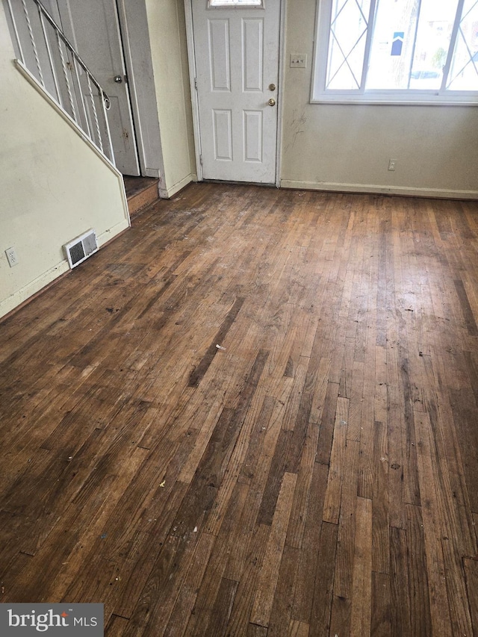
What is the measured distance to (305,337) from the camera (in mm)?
2742

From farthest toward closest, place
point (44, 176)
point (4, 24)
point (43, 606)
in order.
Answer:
point (44, 176), point (4, 24), point (43, 606)

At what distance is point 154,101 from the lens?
4.46m

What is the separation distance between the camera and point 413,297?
3.12 meters

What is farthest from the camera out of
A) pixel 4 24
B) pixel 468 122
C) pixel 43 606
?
pixel 468 122

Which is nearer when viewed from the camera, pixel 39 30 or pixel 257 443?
pixel 257 443

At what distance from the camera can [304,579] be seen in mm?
1504

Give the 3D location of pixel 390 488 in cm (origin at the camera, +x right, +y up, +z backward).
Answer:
(63, -71, -181)

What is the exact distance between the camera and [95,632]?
1.37 metres

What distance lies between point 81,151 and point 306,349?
8.02 feet

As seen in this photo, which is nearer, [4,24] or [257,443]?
[257,443]

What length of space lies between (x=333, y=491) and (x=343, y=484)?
0.06 m

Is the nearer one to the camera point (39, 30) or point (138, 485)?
point (138, 485)

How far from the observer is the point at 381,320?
287 centimetres

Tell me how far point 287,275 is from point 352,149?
2252 mm

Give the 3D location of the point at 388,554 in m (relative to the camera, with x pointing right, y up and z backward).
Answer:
(0.54, -0.86, -1.58)

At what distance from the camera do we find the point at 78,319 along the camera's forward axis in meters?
2.95

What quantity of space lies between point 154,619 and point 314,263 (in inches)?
110

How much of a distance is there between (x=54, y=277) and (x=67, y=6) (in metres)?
2.86

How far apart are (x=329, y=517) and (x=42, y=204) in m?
2.84

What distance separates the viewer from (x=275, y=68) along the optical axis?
15.3ft

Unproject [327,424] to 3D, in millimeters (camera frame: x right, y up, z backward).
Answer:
(433, -519, -2119)

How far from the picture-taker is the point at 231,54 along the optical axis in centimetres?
471
